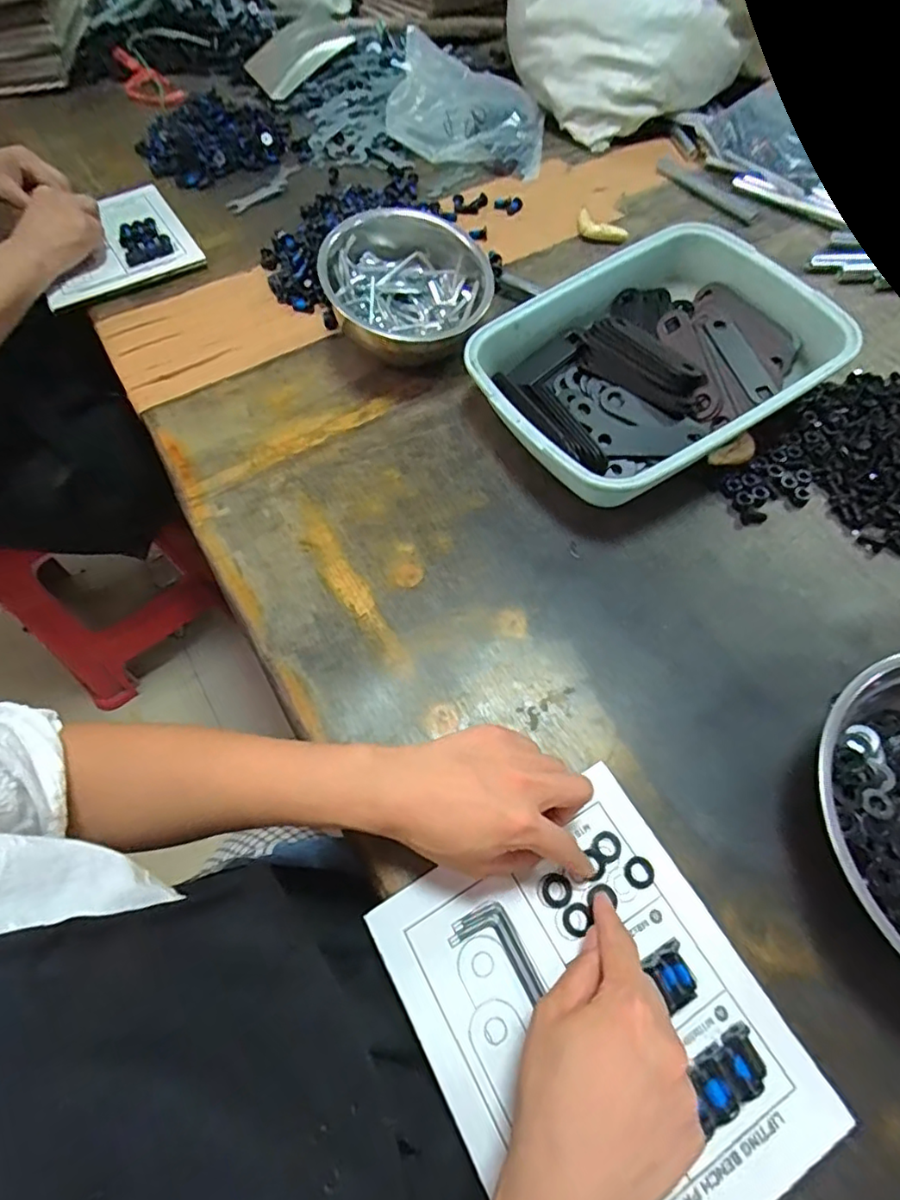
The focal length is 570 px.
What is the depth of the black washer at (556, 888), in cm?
37.0
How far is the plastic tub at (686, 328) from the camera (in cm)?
55.5
